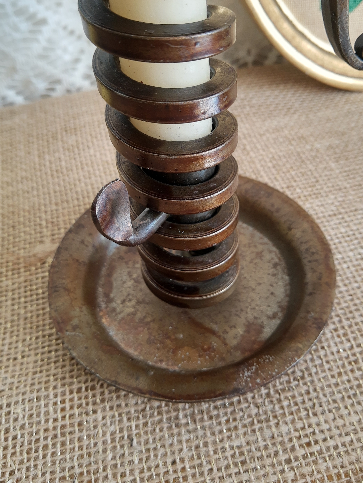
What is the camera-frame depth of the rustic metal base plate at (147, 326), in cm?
16.1
